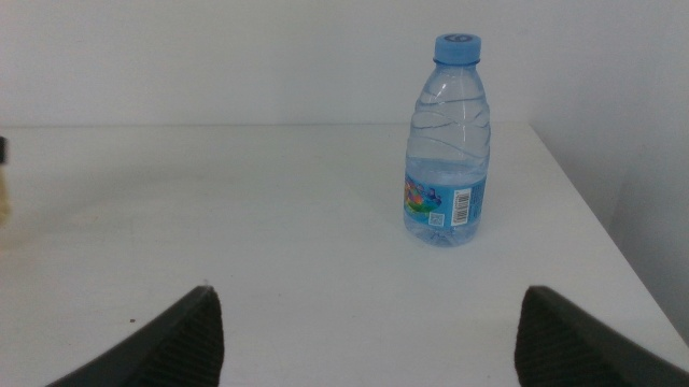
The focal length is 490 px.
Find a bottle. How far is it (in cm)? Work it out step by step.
Location: (448, 143)
Endpoints: (437, 245), (461, 34)
Size in the image = sqrt((461 - 437)**2 + (245 - 34)**2) = 212 px
Real size ~ 16.3 cm
Depth = focal length * real size / size in the image = 490 * 16.3 / 212 = 37.7 cm
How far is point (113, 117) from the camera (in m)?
0.63
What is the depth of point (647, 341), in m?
0.31
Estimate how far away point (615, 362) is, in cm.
8.1
